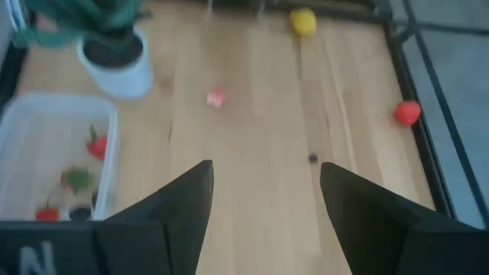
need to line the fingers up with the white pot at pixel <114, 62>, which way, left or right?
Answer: I'm going with left.
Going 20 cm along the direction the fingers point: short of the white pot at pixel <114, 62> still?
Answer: yes
